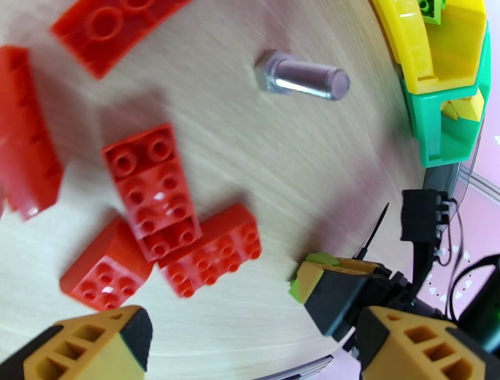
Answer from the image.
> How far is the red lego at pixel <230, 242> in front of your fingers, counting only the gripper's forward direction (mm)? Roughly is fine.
62 mm
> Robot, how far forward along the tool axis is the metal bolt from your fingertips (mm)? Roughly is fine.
76 mm
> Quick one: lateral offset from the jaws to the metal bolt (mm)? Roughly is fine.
Right: 13 mm
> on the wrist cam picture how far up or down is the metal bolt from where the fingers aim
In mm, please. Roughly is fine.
Up: 82 mm
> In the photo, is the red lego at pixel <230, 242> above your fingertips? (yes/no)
Yes
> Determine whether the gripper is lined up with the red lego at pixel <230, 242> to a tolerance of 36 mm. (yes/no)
Yes
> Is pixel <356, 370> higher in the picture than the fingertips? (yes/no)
No
